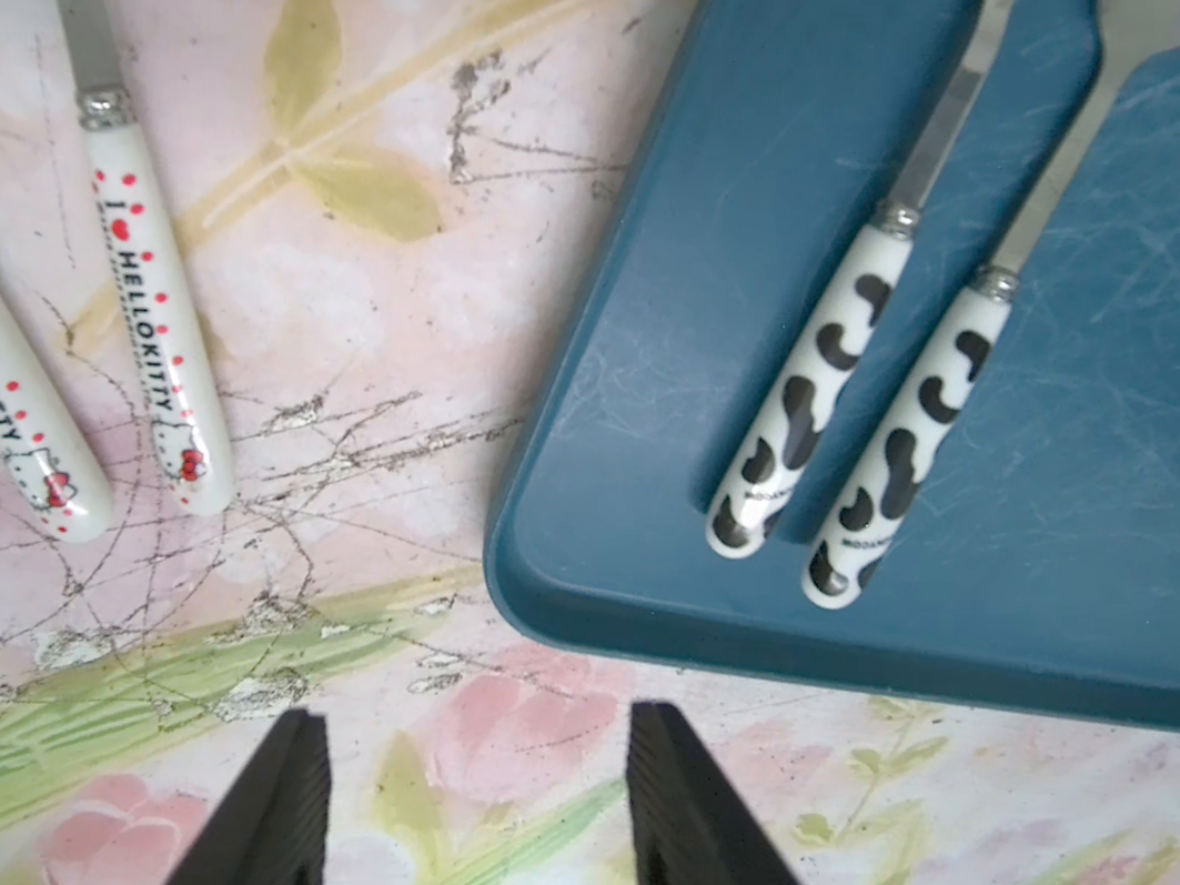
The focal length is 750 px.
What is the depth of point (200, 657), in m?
0.201
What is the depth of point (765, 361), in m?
0.172
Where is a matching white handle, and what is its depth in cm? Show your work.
Location: (792, 419)
Edge pixels: (720, 553), (893, 232)
Size in pixels = √((893 − 720)² + (553 − 232)²) = 365 px
True size ≈ 8.0 cm
Depth = focal length × true size ÷ size in pixels = 750 × 8.0 ÷ 365 = 16.4 cm
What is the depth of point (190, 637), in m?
0.198
